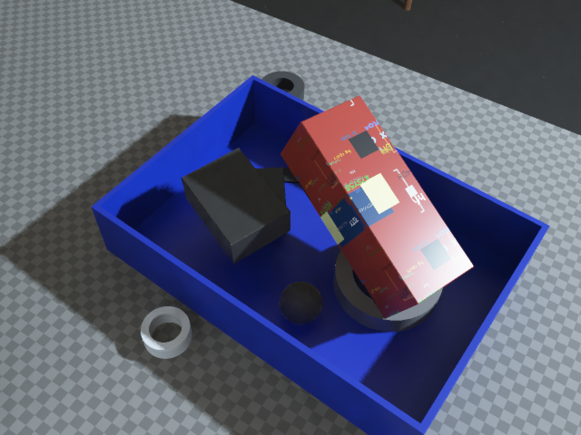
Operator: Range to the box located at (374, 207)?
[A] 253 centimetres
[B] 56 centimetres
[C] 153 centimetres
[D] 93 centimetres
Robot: B
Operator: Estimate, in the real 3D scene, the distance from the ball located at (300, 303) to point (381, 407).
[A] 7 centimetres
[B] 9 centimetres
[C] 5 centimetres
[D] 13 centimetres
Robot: D
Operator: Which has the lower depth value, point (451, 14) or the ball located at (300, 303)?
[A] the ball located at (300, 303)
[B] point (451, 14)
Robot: A
